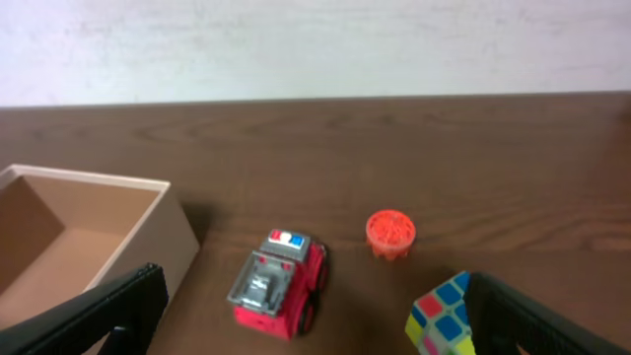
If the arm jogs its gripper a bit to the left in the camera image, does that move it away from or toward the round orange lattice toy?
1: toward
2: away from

2

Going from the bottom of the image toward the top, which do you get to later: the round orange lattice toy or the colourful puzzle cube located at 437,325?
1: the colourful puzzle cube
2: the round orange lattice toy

2

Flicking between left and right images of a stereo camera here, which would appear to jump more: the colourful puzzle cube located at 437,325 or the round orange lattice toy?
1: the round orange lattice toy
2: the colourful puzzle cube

2

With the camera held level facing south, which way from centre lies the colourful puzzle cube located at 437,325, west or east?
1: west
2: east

1

